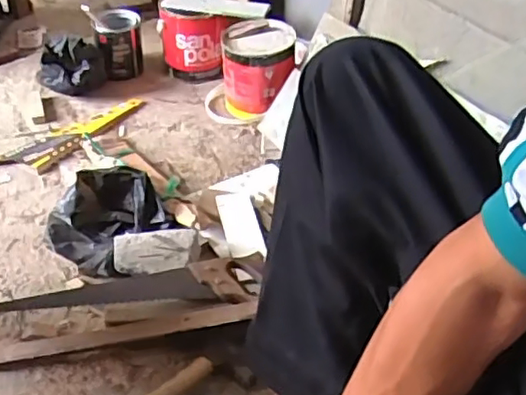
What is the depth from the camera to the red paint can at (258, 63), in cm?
129.0
